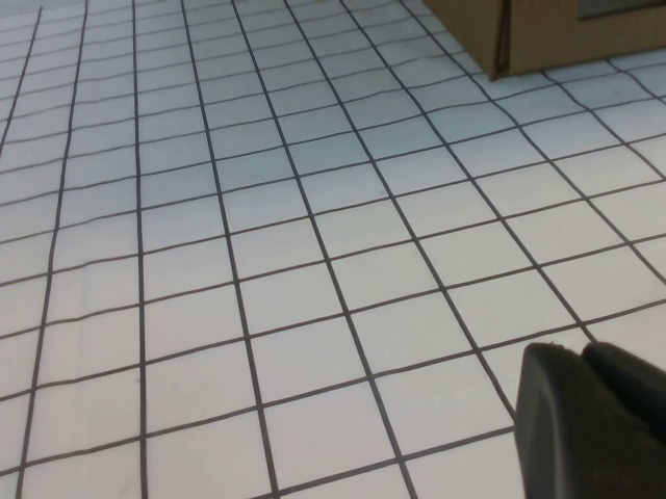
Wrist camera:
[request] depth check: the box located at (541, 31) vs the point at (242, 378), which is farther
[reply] the box located at (541, 31)
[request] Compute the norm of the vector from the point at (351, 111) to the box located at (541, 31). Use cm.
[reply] about 13.8 cm
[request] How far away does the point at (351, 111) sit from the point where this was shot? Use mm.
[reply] about 447 mm
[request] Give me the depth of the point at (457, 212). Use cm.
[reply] about 35.1 cm
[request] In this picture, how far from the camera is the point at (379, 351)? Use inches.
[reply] about 11.2 in
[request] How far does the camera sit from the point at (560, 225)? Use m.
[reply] about 0.333 m
